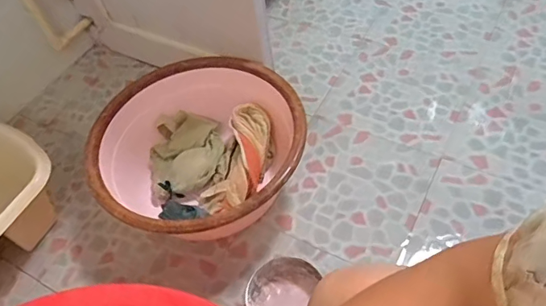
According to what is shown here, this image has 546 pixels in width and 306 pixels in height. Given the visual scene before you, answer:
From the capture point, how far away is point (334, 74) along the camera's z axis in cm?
113.4

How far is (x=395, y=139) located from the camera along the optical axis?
3.270 ft

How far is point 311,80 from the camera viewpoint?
1.12m

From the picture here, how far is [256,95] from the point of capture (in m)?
0.97

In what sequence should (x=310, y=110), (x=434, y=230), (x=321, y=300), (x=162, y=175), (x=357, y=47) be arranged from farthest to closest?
(x=357, y=47)
(x=310, y=110)
(x=162, y=175)
(x=434, y=230)
(x=321, y=300)

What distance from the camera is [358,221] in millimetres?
885

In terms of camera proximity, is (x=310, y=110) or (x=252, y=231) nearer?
(x=252, y=231)

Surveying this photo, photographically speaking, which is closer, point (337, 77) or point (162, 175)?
point (162, 175)

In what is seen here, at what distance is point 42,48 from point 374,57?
830 mm

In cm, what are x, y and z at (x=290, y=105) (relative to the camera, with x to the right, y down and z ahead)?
(3.3, -9.2, 88.9)

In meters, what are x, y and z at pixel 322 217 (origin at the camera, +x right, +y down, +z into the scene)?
(0.096, 0.125, 0.903)

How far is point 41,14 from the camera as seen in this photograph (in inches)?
43.34

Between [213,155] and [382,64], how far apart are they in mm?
490

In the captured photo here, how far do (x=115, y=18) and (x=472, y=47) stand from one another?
0.90 m

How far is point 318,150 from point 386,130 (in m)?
0.16

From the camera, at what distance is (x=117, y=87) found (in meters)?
1.20

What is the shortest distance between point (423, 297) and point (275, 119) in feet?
2.29

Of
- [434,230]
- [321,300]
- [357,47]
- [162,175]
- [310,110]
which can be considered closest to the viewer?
[321,300]

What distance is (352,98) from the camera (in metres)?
1.08

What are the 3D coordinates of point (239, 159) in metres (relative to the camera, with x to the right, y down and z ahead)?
(-0.065, 0.013, 0.907)

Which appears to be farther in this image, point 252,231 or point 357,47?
point 357,47

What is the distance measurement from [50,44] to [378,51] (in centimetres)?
82.8

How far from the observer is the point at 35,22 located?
3.602 ft
